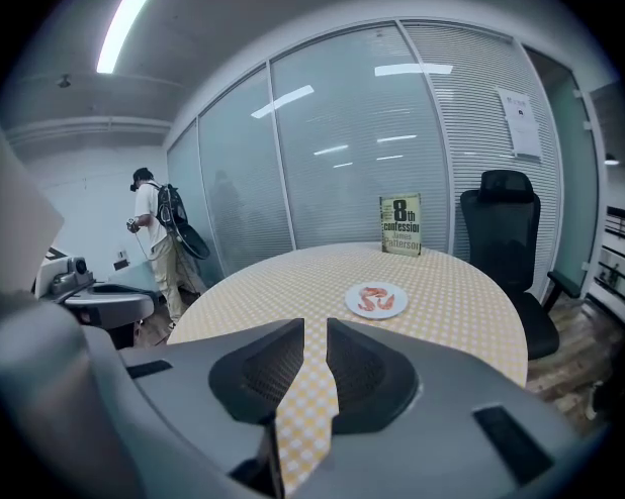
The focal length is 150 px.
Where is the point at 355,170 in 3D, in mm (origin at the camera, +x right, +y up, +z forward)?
(265, 489, 860)

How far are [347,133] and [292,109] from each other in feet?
1.510

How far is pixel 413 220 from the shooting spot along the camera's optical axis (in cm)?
52.2

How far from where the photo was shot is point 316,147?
90.1cm

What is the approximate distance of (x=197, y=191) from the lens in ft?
4.882

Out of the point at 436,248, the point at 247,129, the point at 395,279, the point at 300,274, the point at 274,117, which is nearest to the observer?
the point at 395,279

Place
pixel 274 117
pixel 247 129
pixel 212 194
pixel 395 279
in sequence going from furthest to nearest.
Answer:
pixel 212 194
pixel 247 129
pixel 274 117
pixel 395 279

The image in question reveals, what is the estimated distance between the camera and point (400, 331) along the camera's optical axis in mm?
248

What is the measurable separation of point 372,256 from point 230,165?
1.412 meters

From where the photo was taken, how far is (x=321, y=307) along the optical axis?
37.2 centimetres

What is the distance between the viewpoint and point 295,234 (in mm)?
1163

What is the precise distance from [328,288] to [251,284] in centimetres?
30.2

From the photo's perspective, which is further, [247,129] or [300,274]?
[247,129]

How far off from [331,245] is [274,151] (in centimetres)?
82.4

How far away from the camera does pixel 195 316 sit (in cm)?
37.6

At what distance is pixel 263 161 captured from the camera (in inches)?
41.96

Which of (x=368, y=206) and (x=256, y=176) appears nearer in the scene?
(x=368, y=206)

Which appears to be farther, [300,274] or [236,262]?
[236,262]

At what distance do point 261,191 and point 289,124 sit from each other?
21.77 inches

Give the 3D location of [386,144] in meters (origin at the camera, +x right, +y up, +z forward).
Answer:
(0.438, 0.613, 0.740)

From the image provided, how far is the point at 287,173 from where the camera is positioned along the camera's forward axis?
1.031 m

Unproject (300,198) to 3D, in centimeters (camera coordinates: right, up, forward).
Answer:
(-8.3, 36.5, 105.6)

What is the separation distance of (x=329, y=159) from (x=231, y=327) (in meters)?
1.010
